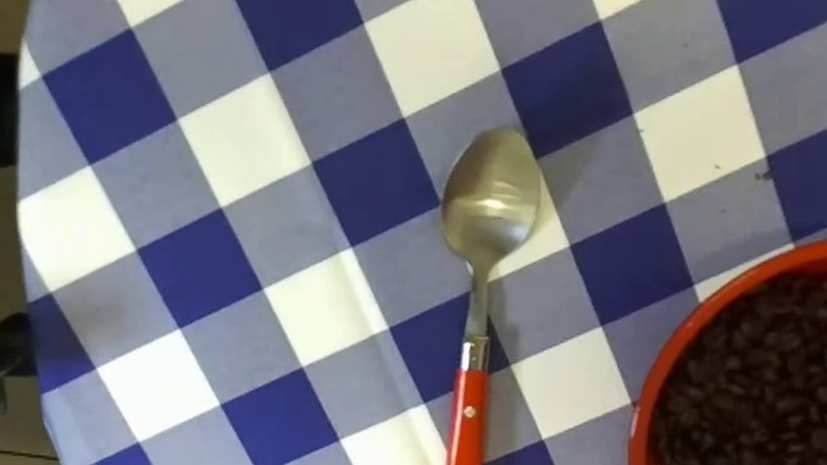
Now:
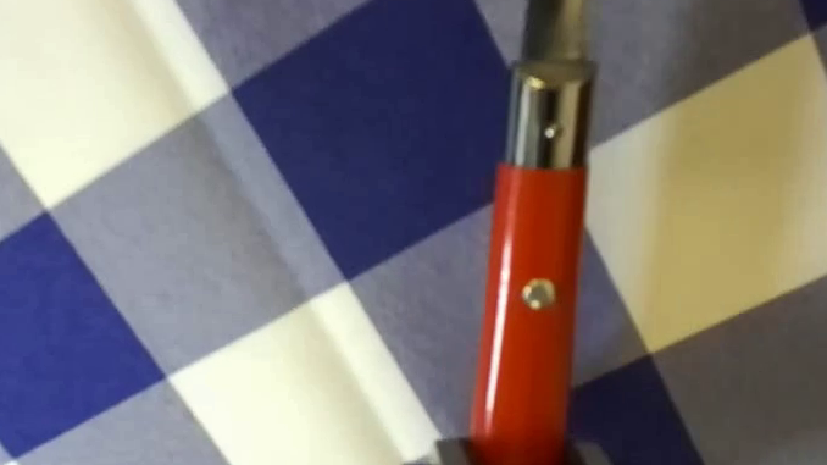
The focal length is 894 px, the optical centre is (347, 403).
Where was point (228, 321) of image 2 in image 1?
[368, 412]
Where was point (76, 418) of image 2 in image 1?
[289, 453]
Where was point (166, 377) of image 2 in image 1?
[335, 436]
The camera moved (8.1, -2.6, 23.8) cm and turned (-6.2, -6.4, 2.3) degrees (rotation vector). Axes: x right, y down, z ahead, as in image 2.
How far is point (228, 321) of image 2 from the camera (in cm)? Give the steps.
In image 1: (368, 412)
Lens distortion: small
Without the rotation = (368, 412) rotated by (6.2, 6.4, -2.3) degrees = (467, 312)
Parallax in x = 467 - 228 = 239 px
Pixels from centre = 467 - 347 = 120 px
Depth = (focal length · move right - pixels from centre · move ahead) / parallax = (894 · 8.1 - 120 · 23.8) / 239 = (7241.4 - 2856) / 239 = 4385.4 / 239 = 18.3 cm
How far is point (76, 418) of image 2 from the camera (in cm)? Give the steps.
In image 1: (289, 453)
Lens distortion: small
Without the rotation = (289, 453) rotated by (6.2, 6.4, -2.3) degrees = (389, 356)
Parallax in x = 389 - 76 = 313 px
Pixels from centre = 389 - 347 = 42 px
Depth = (focal length · move right - pixels from centre · move ahead) / parallax = (894 · 8.1 - 42 · 23.8) / 313 = (7241.4 - 999.6) / 313 = 6241.8 / 313 = 19.9 cm
